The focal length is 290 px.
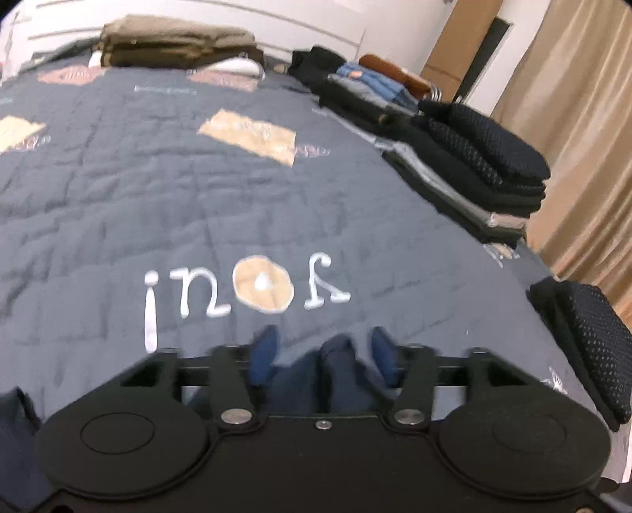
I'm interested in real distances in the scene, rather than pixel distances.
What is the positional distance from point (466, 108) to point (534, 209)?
0.965 ft

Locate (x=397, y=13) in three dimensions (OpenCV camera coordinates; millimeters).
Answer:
(439, -1472, 1256)

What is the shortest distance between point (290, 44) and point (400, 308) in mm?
1456

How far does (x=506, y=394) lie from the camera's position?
62 mm

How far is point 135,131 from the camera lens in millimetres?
389

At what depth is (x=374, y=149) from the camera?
2.478ft

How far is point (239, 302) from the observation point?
23.8 cm

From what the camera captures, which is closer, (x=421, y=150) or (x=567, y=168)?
(x=421, y=150)

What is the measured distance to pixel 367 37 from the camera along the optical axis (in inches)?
52.12

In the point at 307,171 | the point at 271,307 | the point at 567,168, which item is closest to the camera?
the point at 271,307

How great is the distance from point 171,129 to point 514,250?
77.7 centimetres

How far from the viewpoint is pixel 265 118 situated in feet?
2.11

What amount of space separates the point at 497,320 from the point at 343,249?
0.24m

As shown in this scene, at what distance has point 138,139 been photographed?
0.37m

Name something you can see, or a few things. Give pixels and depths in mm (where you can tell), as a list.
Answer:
- dark navy cloth garment [344,374]
- white stitched letters [244,294]: 246 mm
- big grey-blue quilted bedspread [198,205]: 311 mm

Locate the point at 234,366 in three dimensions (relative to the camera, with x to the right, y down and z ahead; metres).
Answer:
(-0.028, 0.034, 0.087)

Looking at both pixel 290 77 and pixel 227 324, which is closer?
pixel 227 324

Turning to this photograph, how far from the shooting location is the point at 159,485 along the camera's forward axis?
36 mm
